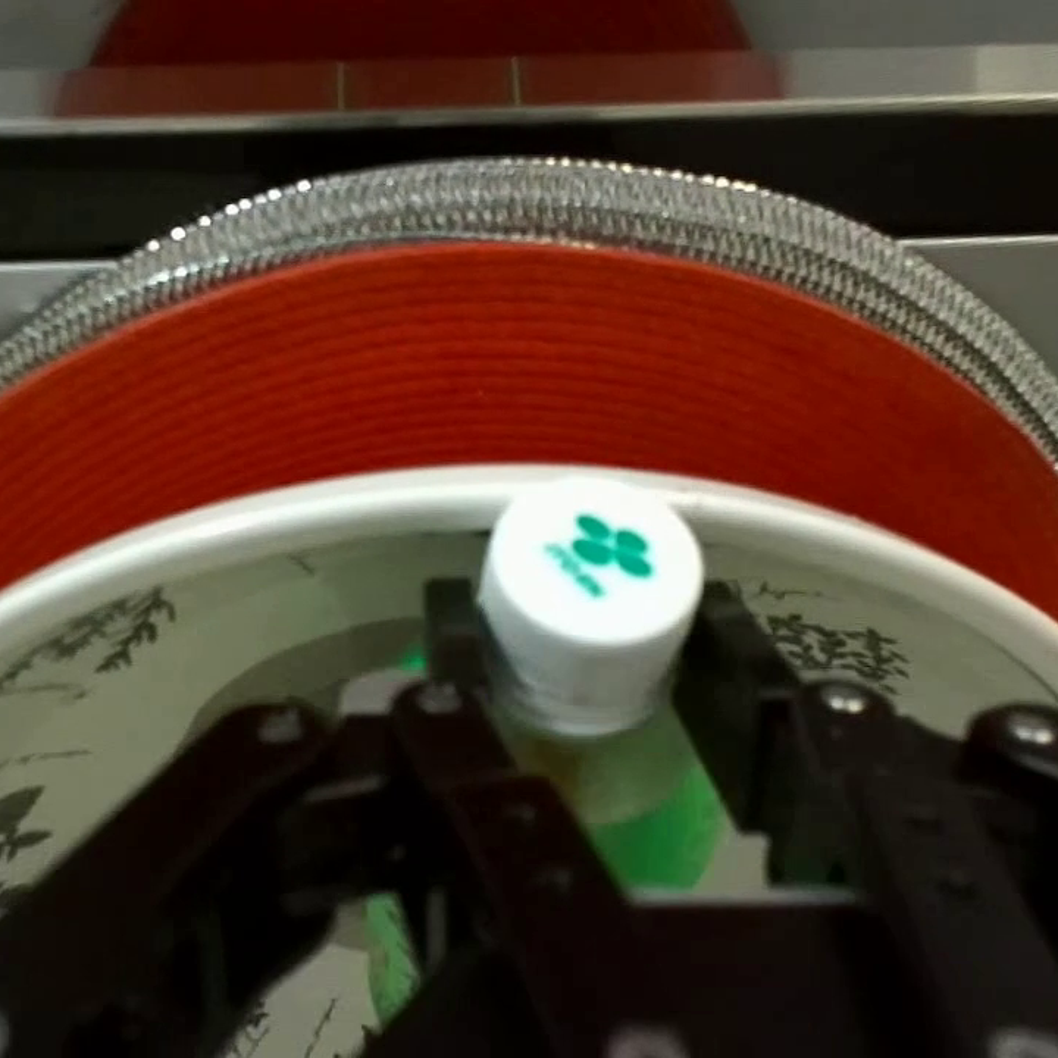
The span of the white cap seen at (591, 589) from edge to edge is 3 cm.
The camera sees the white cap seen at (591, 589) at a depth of 15 cm.
